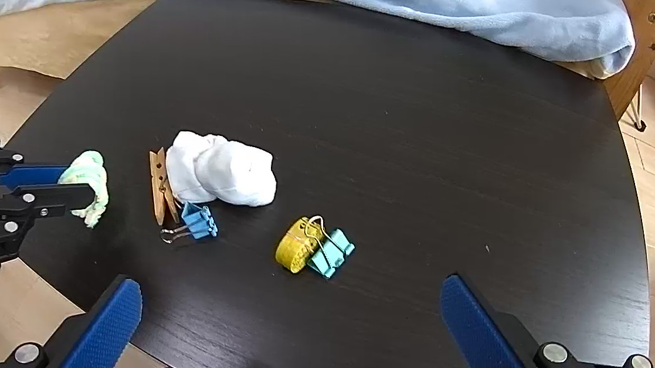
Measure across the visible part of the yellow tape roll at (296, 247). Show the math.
Actual size ~ 2.8 cm
Edge pixels: (283, 265), (314, 223)
Size in the image = sqrt((314 - 283)**2 + (265 - 223)**2) = 52 px
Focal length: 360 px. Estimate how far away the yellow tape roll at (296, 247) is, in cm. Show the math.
Depth = focal length * actual size / size in the image = 360 * 2.8 / 52 = 19.4 cm
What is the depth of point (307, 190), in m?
0.234
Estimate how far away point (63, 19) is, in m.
0.597
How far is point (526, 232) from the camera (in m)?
0.199
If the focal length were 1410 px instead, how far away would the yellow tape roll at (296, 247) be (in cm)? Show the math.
Depth = focal length * actual size / size in the image = 1410 * 2.8 / 52 = 75.9 cm
